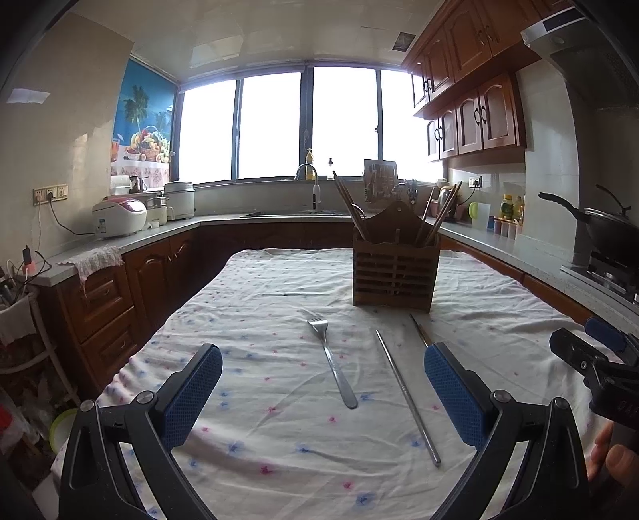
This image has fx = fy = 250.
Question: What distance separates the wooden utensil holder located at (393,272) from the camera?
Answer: 16.3 inches

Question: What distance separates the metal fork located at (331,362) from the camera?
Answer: 11.5 inches

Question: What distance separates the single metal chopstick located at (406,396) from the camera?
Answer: 8.8 inches

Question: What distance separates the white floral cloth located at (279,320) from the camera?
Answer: 15.5 inches

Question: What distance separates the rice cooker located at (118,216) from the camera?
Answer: 39.5 inches

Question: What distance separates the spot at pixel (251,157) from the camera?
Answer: 96.0 inches

